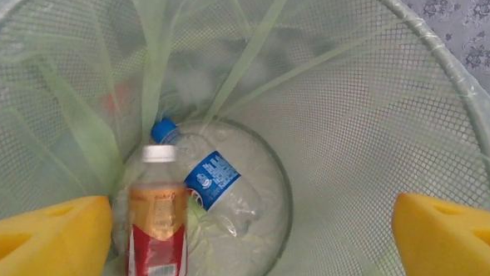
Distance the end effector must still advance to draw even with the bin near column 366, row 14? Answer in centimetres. ~14.5 centimetres.
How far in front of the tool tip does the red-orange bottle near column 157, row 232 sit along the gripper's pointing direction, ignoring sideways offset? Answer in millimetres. ~139 millimetres.
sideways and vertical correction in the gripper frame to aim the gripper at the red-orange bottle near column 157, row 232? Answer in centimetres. Left: 8.2 centimetres, down: 16.9 centimetres.
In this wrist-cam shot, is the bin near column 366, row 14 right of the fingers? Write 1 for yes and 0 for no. 1
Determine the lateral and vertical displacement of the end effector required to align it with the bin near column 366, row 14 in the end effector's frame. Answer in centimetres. Right: 7.5 centimetres, up: 2.5 centimetres.
